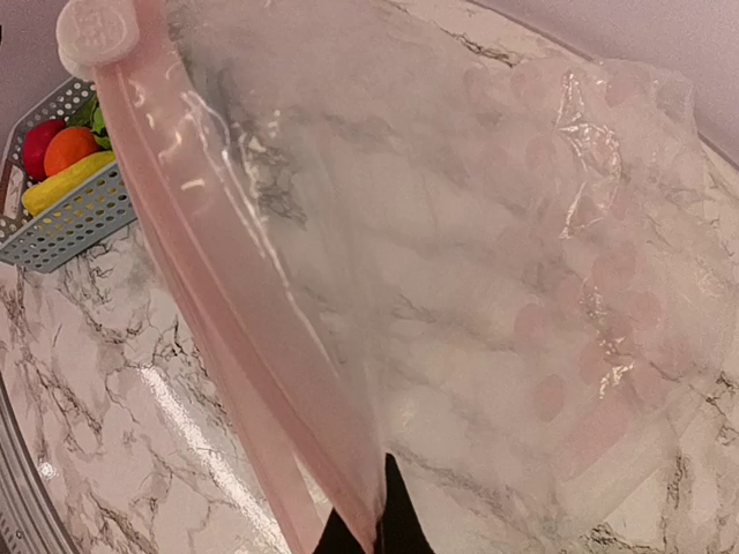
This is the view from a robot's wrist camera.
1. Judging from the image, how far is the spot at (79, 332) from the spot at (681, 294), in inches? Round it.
approximately 21 inches
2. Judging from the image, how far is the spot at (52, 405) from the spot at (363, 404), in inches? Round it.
approximately 13 inches
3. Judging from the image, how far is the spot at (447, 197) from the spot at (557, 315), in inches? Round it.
approximately 5 inches
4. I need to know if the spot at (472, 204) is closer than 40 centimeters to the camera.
yes
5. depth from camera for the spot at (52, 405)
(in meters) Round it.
approximately 0.30 meters
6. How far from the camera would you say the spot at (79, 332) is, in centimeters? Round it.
approximately 32 centimeters
